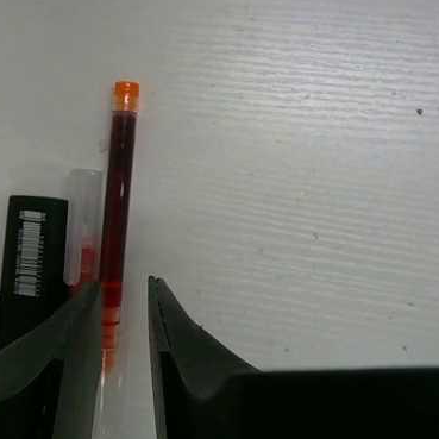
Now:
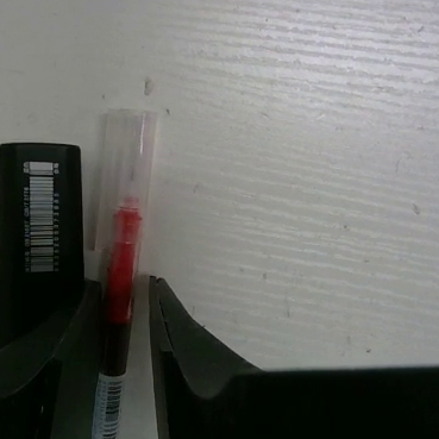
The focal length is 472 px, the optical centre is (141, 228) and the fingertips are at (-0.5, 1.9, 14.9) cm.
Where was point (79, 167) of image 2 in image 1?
[66, 215]
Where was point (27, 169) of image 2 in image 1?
[22, 216]
